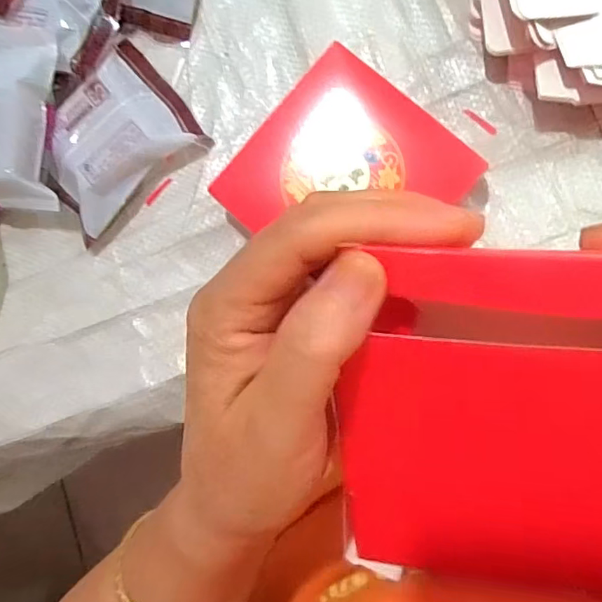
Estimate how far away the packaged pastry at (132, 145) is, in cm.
39.7
